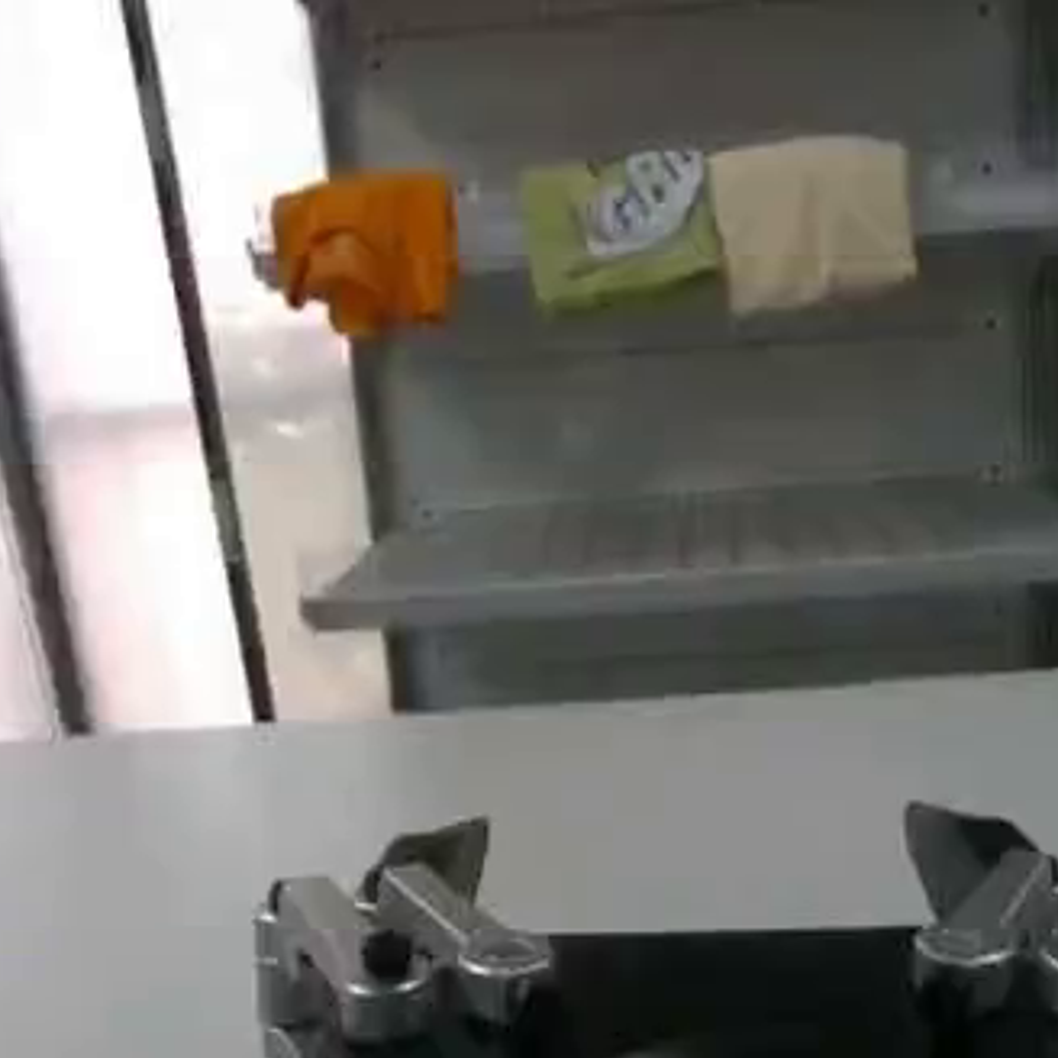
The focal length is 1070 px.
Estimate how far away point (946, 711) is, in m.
0.567
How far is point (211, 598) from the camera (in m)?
1.823
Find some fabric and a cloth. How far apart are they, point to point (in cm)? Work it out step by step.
Fabric: pixel (617, 220), depth ≈ 105.7 cm
Cloth: pixel (811, 195), depth ≈ 104.8 cm
Gap across the image ≈ 19.2 cm
Depth gap = 105.7 - 104.8 = 0.9 cm
Straight-line distance = √(gap across the image² + depth gap²) = √(19.2² + 0.9²) = 19.2 cm
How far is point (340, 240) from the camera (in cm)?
105.5
